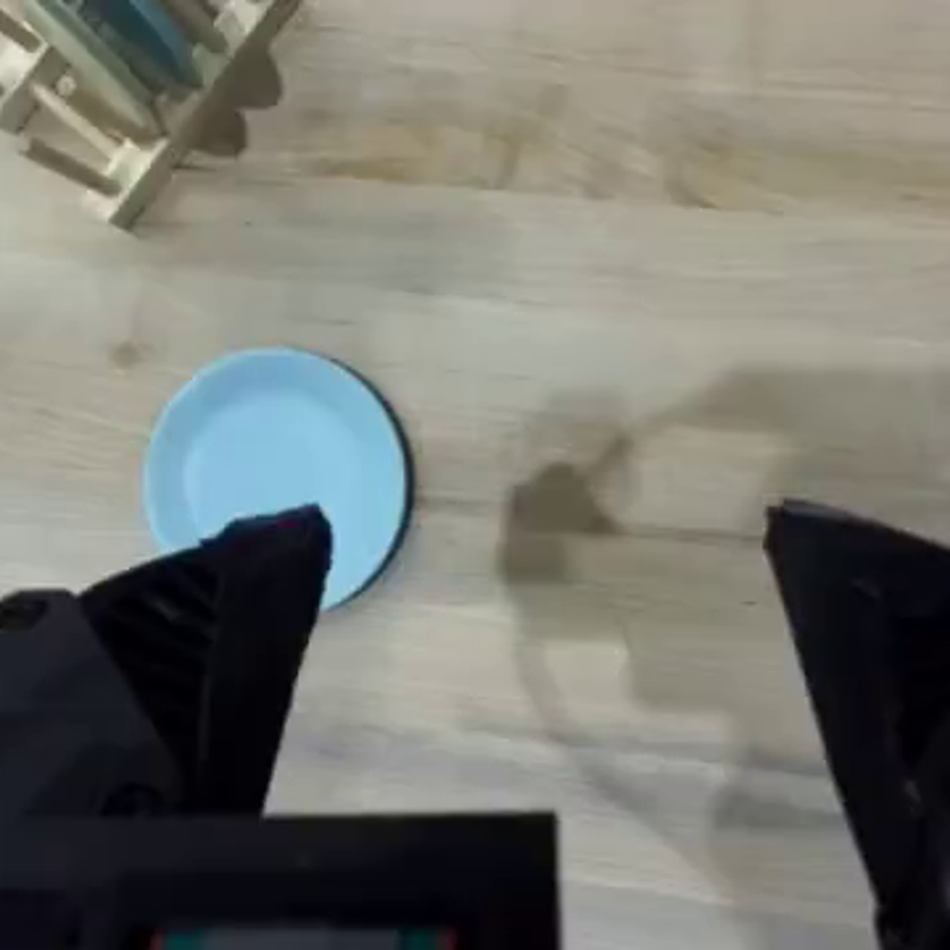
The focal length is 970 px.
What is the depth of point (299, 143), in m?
0.41
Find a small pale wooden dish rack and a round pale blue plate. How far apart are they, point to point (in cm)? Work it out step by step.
Small pale wooden dish rack: at (30, 83), depth ~ 41.2 cm
Round pale blue plate: at (275, 439), depth ~ 41.1 cm
Offset across the image ~ 18.6 cm
Depth offset = 41.2 - 41.1 = 0.1 cm
Straight-line distance = sqrt(offset across the image**2 + depth offset**2) = sqrt(18.6**2 + 0.1**2) = 18.6 cm
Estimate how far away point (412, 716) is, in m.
0.41
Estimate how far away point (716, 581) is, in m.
0.39
